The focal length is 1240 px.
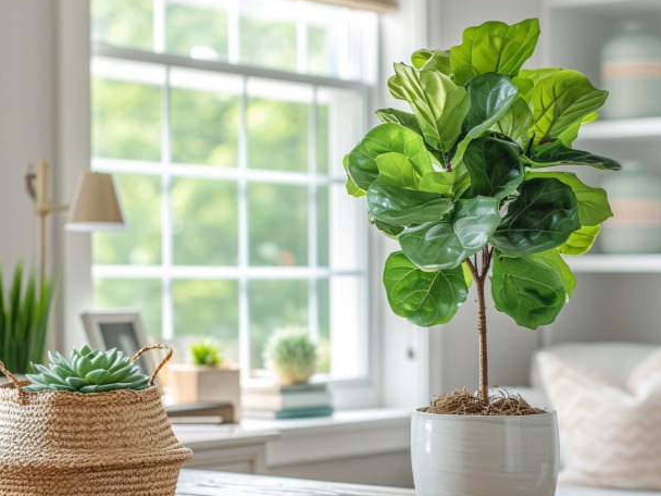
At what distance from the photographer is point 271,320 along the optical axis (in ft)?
13.1

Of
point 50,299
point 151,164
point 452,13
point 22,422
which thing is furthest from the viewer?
point 452,13

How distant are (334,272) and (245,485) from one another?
6.85 ft

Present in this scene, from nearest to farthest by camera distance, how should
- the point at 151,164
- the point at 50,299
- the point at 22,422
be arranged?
the point at 22,422, the point at 50,299, the point at 151,164

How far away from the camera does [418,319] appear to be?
4.53ft

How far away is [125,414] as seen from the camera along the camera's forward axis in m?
1.46

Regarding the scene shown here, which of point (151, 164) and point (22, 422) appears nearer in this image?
point (22, 422)

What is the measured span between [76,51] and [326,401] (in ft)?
4.03

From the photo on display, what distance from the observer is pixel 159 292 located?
4.20m

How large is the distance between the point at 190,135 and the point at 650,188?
179cm

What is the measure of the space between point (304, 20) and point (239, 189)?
0.61 metres

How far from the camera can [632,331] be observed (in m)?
4.47

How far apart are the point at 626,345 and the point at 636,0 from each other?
1.17 m

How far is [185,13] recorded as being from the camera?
11.9ft

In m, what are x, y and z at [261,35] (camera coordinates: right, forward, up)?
(-0.21, 3.77, 0.65)

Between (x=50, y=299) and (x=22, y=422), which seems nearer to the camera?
(x=22, y=422)

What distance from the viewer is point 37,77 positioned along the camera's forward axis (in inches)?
118

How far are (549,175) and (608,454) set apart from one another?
2.37 meters

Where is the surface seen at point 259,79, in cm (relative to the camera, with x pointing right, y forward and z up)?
(-21, 366, 50)

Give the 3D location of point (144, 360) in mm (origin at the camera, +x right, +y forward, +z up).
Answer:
(-451, 2981, -272)

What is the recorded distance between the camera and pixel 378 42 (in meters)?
3.98

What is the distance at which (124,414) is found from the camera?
1.46 metres
